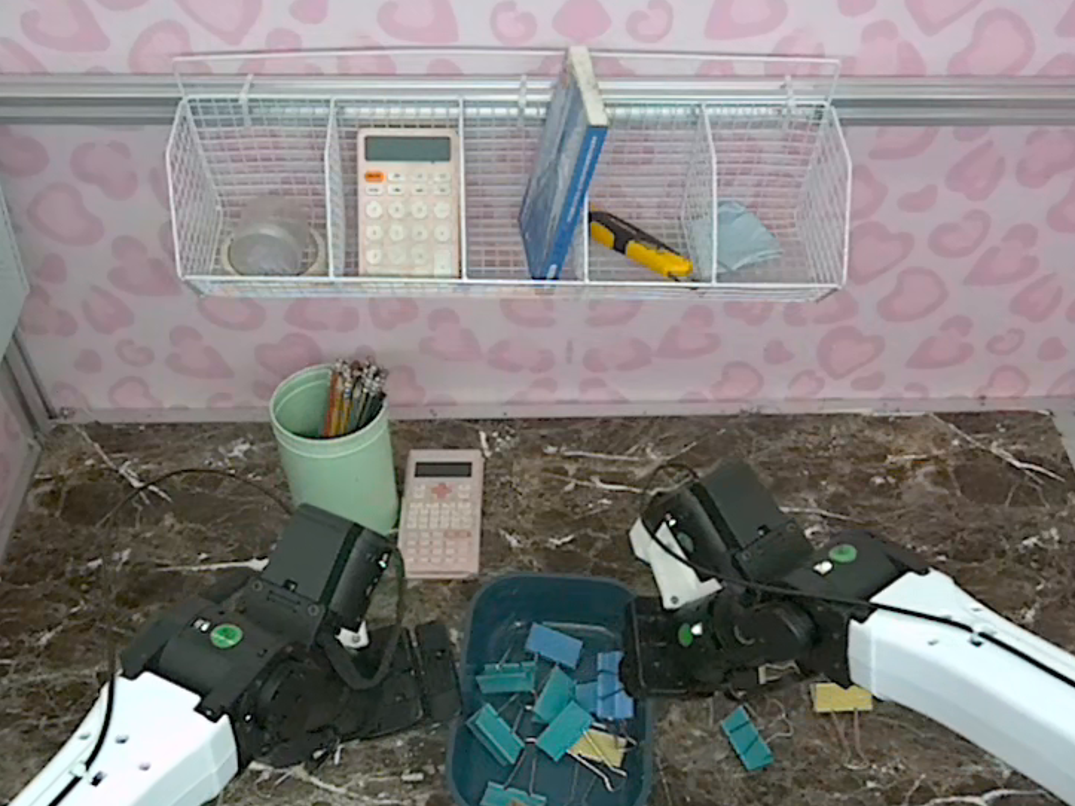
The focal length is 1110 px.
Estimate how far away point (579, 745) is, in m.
0.960
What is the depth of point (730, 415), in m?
1.239
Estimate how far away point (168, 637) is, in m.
0.557
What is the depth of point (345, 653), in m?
0.678
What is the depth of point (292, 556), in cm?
61.8
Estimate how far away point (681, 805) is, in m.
0.940
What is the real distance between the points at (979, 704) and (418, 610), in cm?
61.4
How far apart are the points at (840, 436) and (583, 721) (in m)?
0.475
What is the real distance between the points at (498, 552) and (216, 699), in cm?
60.0
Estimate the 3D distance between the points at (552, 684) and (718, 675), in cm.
27.0
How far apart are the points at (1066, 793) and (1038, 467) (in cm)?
74.9
